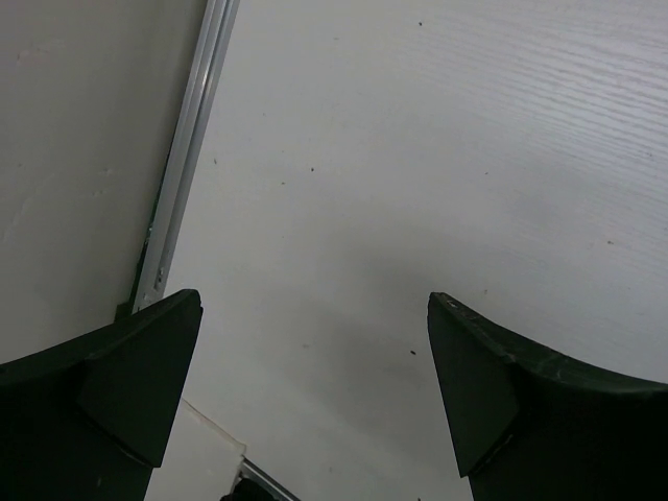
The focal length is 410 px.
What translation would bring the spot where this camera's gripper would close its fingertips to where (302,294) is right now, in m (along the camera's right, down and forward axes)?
(-0.014, 0.015, 0.177)

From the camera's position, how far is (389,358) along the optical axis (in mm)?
300

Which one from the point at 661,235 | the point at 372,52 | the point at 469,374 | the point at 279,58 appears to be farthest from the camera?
the point at 279,58

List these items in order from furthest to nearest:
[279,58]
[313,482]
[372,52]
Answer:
[313,482], [279,58], [372,52]

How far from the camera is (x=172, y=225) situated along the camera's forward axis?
40.4cm

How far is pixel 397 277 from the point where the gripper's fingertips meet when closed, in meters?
0.15

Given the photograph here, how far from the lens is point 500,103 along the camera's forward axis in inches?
9.70

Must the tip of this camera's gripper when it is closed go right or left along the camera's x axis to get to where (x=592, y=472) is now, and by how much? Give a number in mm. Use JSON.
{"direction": "right", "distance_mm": 45}

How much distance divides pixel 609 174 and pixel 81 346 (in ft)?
0.86

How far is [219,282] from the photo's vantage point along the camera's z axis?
0.36 meters

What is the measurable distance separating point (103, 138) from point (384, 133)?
0.839 ft

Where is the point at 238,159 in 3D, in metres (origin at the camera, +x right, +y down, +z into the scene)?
(-0.072, -0.078, 0.337)

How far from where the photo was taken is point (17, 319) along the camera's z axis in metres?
0.38

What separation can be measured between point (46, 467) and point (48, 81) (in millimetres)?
328

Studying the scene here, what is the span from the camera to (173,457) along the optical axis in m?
0.41

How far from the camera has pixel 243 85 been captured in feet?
1.07

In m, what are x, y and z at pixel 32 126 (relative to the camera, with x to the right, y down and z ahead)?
(-0.224, -0.098, 0.310)

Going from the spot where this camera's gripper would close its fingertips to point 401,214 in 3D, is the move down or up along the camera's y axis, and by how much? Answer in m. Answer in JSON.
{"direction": "up", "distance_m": 0.044}

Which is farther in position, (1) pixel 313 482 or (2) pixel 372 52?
(1) pixel 313 482

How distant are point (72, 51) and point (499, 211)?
332 mm

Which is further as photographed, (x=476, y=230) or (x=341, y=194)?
(x=341, y=194)

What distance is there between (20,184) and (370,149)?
276 mm

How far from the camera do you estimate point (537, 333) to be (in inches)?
9.99

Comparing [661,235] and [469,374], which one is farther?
[661,235]

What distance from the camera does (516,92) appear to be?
0.794 feet

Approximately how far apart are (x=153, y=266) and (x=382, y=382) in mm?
263

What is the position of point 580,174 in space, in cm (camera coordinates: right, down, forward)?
(14.6, -4.6, 23.3)
